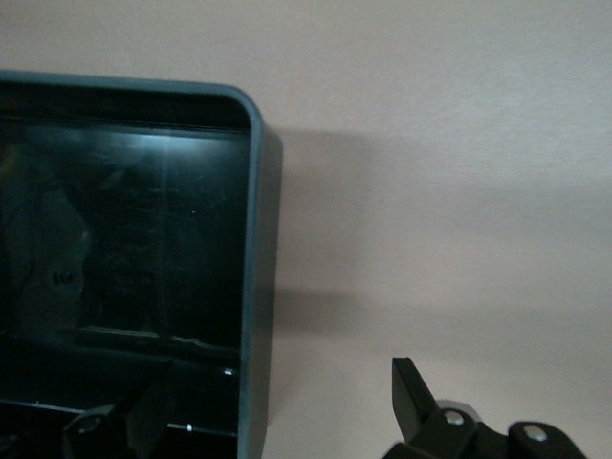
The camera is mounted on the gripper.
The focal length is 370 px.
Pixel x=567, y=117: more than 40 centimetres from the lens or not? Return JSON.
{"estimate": false}
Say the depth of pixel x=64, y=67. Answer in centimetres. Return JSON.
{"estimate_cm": 23.5}
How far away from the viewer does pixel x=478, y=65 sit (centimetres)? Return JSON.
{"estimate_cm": 21.0}
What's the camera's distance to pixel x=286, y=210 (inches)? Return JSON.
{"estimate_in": 9.3}
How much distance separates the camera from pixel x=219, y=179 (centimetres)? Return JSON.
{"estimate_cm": 23.1}
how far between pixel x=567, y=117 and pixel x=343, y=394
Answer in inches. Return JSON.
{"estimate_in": 8.8}
